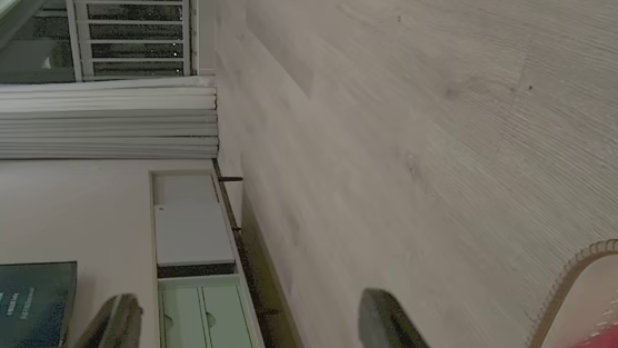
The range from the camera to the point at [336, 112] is 5ft.
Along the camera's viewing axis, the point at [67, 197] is 11ft out.
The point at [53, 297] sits 7ft from the camera.
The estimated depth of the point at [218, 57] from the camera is 13ft.
